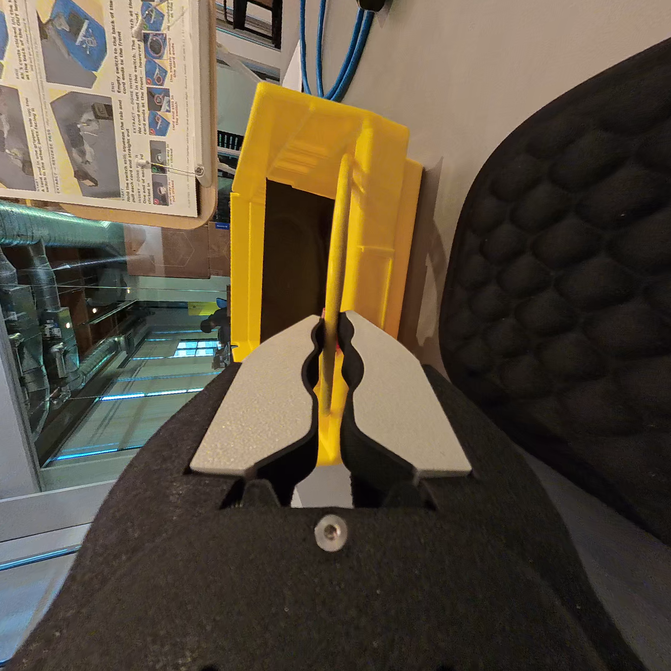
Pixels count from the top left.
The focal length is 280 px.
In terms of distance to the camera, which is greater: the yellow bin at (381,225) or the spot at (175,19)? Probably the spot at (175,19).
Does the spot at (562,413) fall at a range of less than 5 centimetres from the camera? True or false? False.
From where the camera stands, is the spot at (427,34) or the spot at (294,44) closer? The spot at (427,34), by the look of it.
